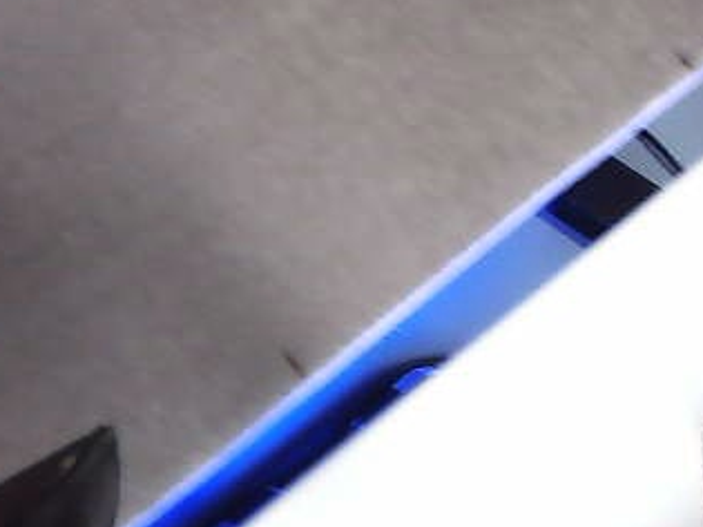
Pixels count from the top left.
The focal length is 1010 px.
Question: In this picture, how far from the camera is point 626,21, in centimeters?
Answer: 42 cm.

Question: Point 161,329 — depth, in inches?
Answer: 13 in.

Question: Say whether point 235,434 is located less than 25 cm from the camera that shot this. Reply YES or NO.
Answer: NO.

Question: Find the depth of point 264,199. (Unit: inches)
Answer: 14 in.

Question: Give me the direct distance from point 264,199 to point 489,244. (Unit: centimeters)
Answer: 9 cm.

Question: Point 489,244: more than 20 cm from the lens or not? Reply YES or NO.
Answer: YES.

